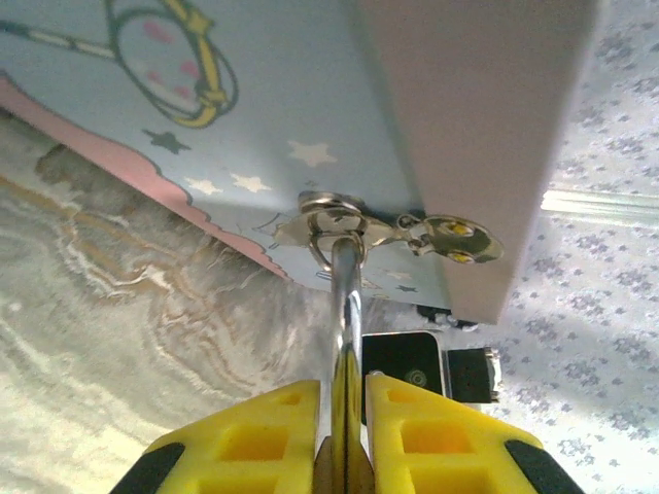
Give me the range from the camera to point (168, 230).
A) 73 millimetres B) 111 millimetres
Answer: B)
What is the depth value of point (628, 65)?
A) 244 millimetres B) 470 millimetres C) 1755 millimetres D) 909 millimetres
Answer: B)
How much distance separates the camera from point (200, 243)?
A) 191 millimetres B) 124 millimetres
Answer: B)
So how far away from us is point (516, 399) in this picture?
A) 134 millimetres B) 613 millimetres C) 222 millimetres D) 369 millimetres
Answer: B)
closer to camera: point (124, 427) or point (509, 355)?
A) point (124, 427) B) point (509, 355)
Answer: A)
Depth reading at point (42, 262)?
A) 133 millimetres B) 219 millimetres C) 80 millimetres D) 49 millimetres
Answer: C)
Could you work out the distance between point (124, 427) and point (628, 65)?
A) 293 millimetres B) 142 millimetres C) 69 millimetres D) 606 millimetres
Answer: D)
